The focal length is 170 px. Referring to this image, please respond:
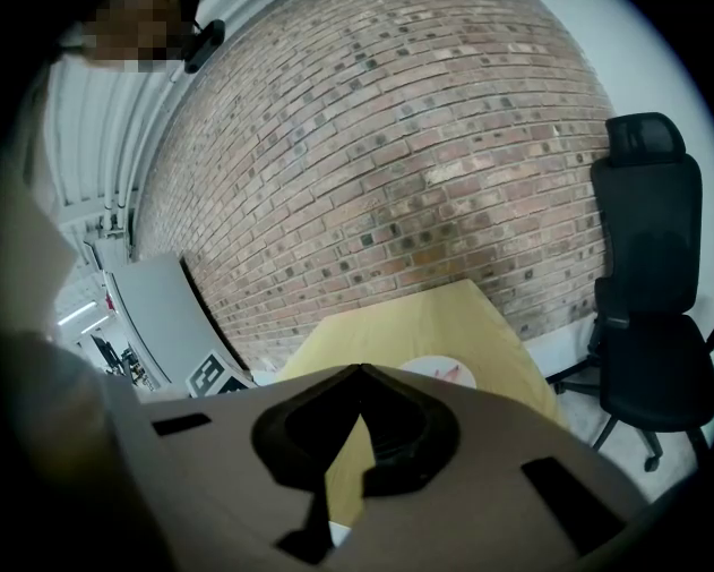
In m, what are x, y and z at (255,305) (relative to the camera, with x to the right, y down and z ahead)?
(-0.583, 0.113, 0.893)

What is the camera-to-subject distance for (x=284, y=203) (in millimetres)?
606

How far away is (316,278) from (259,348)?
30.79 inches

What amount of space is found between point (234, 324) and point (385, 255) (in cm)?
114.3

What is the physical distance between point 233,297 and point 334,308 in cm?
69.9

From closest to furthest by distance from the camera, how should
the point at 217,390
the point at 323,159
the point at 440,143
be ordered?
the point at 217,390 → the point at 440,143 → the point at 323,159

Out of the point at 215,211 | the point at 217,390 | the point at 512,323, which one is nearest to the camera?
the point at 217,390

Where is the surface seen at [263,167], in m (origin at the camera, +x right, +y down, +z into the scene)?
(-0.392, -0.489, 0.564)

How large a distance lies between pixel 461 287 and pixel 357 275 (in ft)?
1.215

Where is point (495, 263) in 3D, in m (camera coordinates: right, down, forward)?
(0.475, -0.075, 0.488)

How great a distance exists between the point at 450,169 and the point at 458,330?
46.7 centimetres

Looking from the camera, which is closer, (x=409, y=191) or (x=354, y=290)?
(x=409, y=191)

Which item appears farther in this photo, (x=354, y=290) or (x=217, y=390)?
(x=354, y=290)

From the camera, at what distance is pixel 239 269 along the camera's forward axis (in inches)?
32.32

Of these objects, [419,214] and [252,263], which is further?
[252,263]

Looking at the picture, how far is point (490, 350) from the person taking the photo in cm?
25.2

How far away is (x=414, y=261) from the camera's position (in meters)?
0.568

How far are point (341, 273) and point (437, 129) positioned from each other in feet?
1.972

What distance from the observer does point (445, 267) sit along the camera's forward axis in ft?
1.791

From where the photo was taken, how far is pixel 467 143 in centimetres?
36.7

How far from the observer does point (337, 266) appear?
2.153 ft

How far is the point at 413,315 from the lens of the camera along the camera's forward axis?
480mm

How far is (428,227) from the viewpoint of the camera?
0.511 meters
